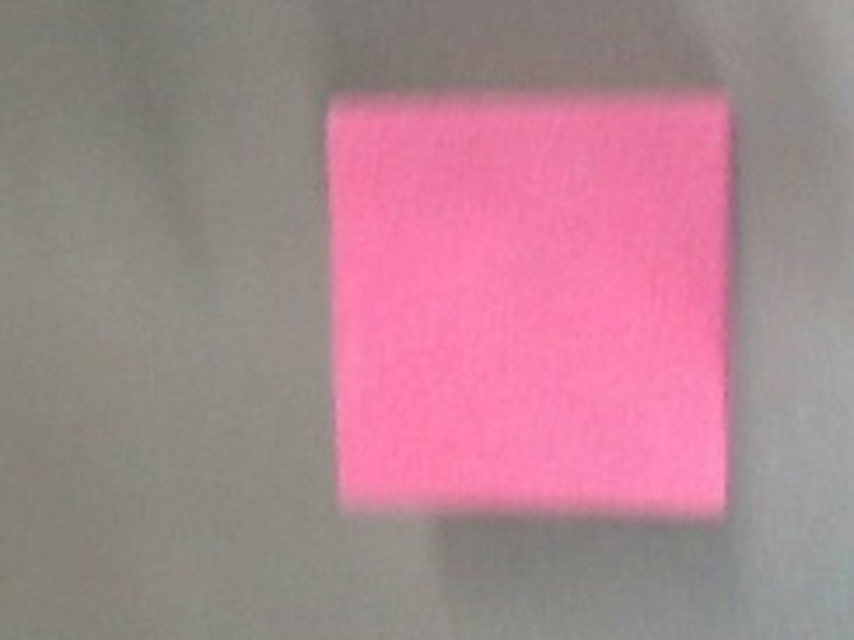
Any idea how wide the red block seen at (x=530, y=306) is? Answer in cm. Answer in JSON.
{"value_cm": 5.9}
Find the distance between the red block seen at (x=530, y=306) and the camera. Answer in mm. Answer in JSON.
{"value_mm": 199}
